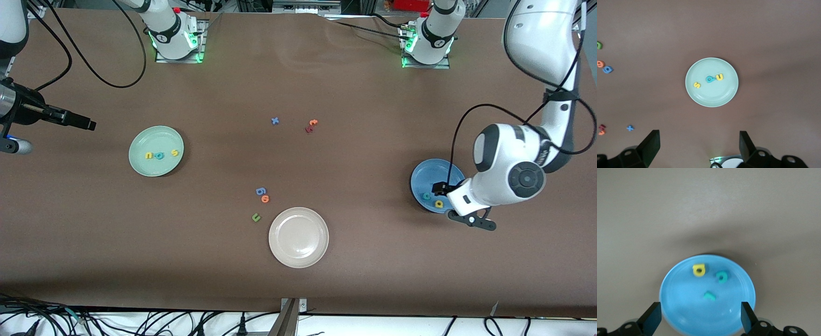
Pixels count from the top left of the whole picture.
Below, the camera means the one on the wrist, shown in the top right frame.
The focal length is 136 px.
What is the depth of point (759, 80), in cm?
52.1
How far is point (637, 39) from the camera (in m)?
0.485
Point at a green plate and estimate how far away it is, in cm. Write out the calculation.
Pixel: (713, 97)
Edges: (685, 82), (738, 82)
Size in pixels = 738 - 685 = 53 px
True size ~ 19.9 cm
Distance = focal length * true size / size in pixels = 136 * 19.9 / 53 = 51.1 cm
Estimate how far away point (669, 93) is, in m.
0.556
